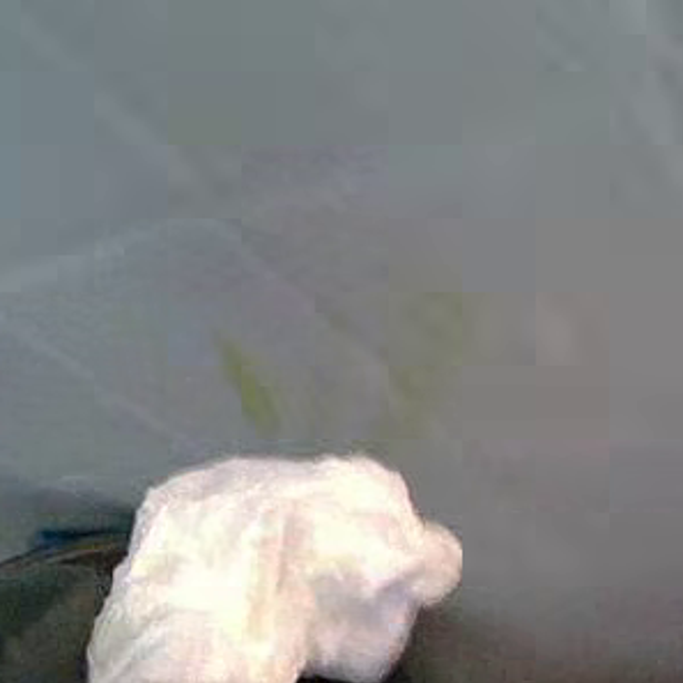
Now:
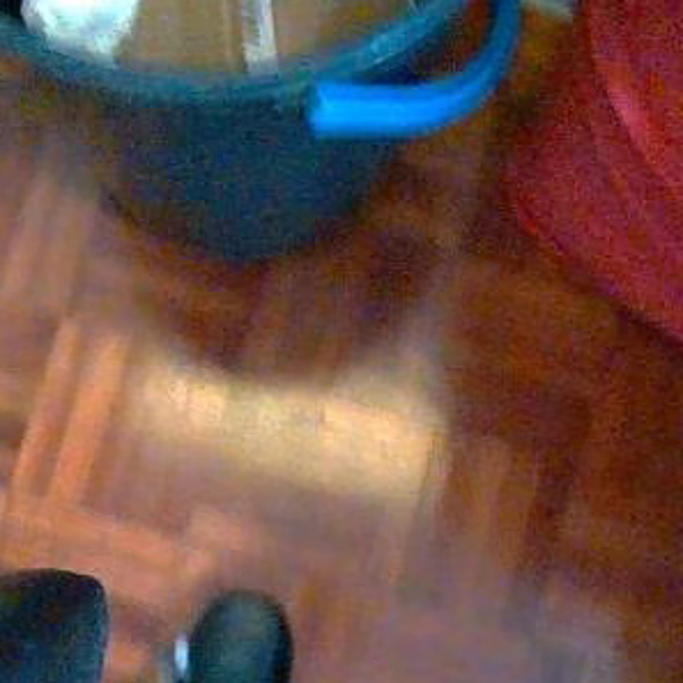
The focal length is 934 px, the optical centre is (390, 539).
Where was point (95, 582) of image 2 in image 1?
on the gripper
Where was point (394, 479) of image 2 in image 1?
out of view
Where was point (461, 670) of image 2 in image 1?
out of view
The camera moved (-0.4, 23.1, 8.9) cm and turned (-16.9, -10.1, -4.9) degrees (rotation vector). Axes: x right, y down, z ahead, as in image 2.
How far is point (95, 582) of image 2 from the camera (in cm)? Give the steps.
Match in image 1: it moves with the camera, so can't triangulate
Estimated depth ~ 10.6 cm
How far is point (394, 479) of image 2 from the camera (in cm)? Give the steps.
Match in image 1: out of view, so can't triangulate
Estimated depth ~ 64.4 cm
